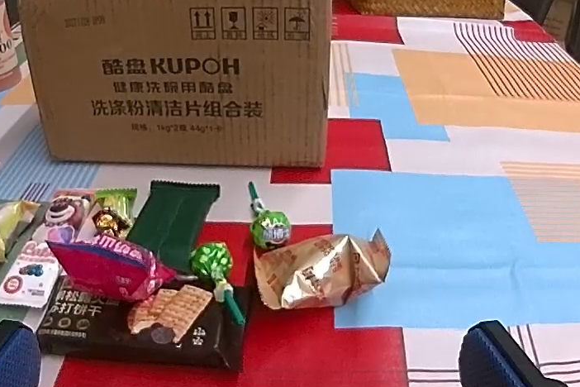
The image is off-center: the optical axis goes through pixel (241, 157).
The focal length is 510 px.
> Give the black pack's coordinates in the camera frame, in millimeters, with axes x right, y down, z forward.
(-58, 81, 264)
